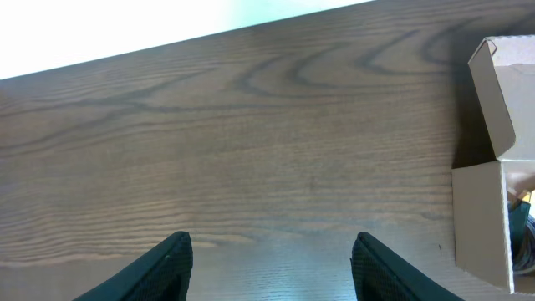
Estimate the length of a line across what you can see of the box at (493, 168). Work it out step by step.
Real size ≈ 27.4 cm
Endpoints: (493, 37), (493, 284)
Size in the image = 284 − 37 = 247 px
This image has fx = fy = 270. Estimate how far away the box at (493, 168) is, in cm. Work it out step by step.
Distance = focal length × real size ÷ size in the image = 270 × 27.4 ÷ 247 = 30.0 cm
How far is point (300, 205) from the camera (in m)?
0.406
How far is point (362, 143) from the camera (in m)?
0.407
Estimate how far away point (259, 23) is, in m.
0.462
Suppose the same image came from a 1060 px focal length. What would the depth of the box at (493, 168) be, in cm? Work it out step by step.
Distance = focal length × real size ÷ size in the image = 1060 × 27.4 ÷ 247 = 117.6 cm
